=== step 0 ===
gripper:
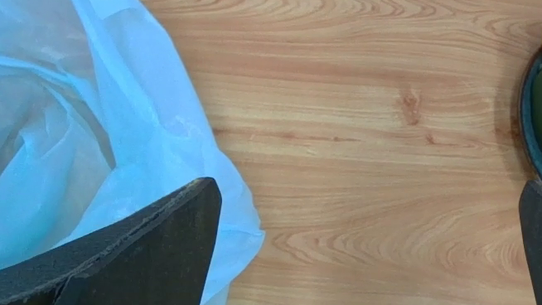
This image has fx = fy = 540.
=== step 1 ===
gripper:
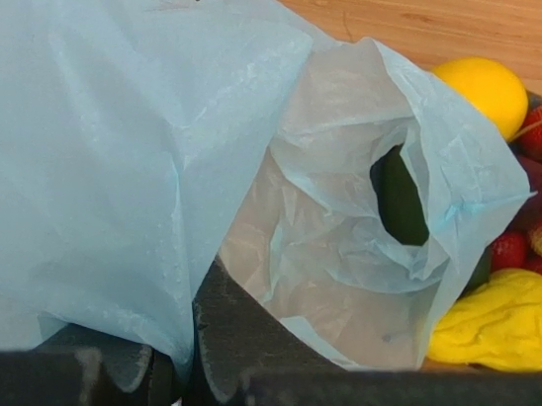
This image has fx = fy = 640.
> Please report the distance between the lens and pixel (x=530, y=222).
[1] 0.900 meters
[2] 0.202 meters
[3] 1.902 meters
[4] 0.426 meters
[4] 0.426 meters
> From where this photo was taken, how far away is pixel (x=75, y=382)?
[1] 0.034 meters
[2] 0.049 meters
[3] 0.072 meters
[1] 0.034 meters
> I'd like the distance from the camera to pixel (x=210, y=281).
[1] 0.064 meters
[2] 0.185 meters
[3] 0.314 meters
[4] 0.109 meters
[4] 0.109 meters
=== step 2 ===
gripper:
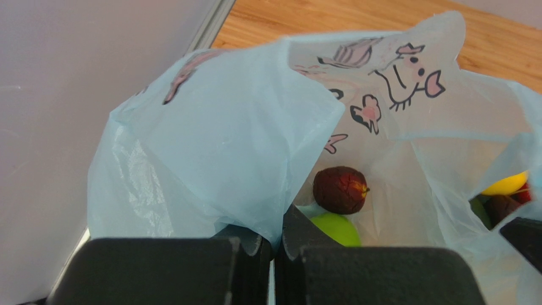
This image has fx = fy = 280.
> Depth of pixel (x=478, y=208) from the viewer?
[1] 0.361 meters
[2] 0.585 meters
[1] 0.361 meters
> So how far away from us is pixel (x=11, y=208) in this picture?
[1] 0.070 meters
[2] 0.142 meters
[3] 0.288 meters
[3] 0.288 meters
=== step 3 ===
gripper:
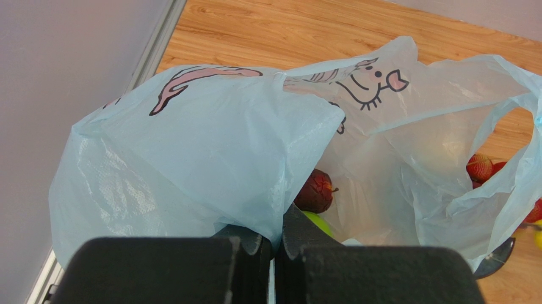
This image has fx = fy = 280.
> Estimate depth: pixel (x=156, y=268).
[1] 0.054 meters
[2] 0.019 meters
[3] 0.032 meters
[3] 0.032 meters
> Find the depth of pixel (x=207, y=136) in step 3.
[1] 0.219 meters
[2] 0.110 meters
[2] 0.110 meters
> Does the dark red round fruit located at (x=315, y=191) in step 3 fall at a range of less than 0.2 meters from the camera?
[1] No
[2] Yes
[1] No
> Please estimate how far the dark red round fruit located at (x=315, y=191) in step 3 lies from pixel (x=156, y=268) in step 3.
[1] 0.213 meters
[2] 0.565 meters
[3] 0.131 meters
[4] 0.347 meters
[4] 0.347 meters
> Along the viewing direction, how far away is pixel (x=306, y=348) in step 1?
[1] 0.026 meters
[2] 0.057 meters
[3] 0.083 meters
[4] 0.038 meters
[3] 0.083 meters
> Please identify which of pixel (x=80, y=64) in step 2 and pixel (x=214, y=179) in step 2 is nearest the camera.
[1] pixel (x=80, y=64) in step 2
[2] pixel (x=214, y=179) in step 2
[2] pixel (x=214, y=179) in step 2
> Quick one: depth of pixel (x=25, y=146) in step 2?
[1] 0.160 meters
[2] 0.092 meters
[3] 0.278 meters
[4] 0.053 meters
[3] 0.278 meters
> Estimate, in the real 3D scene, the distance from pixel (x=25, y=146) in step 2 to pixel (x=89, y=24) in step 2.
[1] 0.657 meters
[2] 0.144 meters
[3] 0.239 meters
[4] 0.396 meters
[2] 0.144 meters
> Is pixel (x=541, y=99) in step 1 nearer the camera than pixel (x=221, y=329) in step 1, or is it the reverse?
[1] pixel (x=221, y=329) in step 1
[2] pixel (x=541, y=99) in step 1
[1] pixel (x=221, y=329) in step 1
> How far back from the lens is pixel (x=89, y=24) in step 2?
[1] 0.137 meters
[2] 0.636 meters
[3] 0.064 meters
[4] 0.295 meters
[4] 0.295 meters
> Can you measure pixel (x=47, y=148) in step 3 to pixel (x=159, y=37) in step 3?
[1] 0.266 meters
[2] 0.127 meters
[1] 0.266 meters
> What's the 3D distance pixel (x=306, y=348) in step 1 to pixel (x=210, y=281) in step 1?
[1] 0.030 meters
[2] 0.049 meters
[1] 0.030 meters
